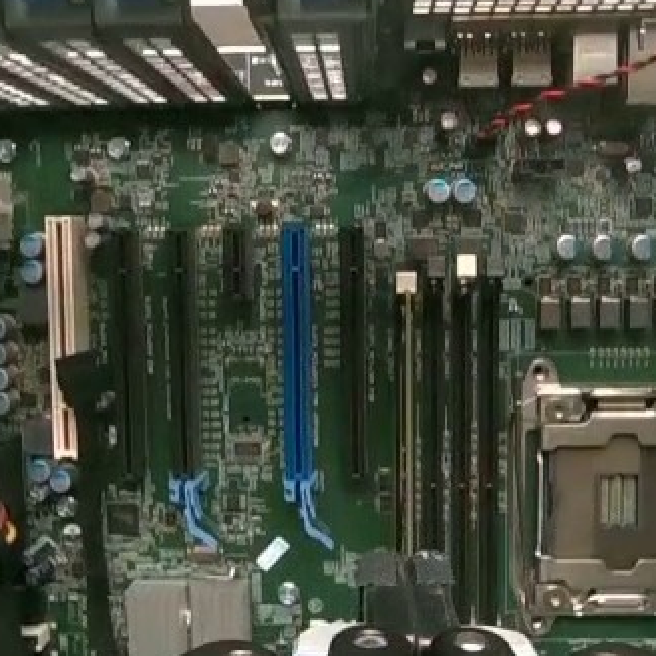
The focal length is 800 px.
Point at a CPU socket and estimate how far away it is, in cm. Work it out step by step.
Pixel: (612, 496)
Edge pixels: (616, 387), (616, 614)
Size in the image = 614 - 387 = 227 px
Actual size: about 8.5 cm
Depth = focal length * actual size / size in the image = 800 * 8.5 / 227 = 30.0 cm
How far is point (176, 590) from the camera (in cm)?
28.9
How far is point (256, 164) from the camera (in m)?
0.29
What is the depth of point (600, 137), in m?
0.28
